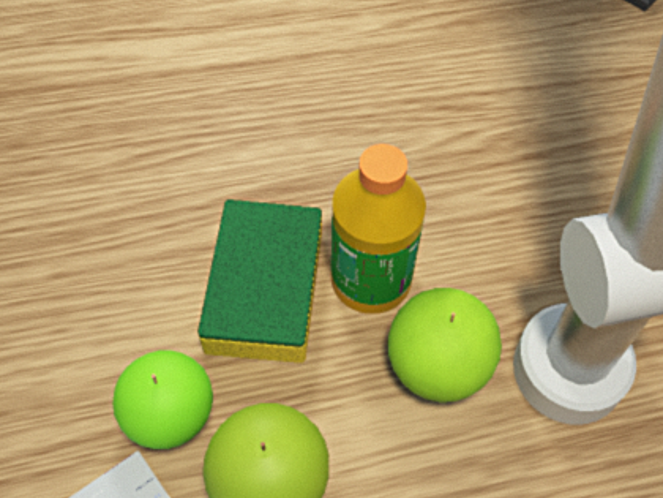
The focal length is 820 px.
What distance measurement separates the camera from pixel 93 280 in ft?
2.08

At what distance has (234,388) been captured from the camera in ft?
1.94

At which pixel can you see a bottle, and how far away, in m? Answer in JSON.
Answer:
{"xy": [376, 231], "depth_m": 0.529}

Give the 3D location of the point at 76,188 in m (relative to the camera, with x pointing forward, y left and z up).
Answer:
(0.676, 0.204, 0.048)

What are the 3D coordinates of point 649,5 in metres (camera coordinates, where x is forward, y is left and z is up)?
(0.788, -0.314, 0.240)

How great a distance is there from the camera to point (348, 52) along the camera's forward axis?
0.76 meters

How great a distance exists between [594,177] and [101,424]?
43.5cm

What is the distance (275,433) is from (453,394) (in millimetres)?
123

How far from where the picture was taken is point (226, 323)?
57.8 cm

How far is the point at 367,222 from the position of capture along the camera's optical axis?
52.8cm

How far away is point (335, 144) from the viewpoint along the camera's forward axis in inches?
27.67

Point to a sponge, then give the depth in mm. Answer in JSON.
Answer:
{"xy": [262, 282], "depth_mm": 594}

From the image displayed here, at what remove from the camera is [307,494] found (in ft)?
1.63

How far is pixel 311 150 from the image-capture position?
0.70 m
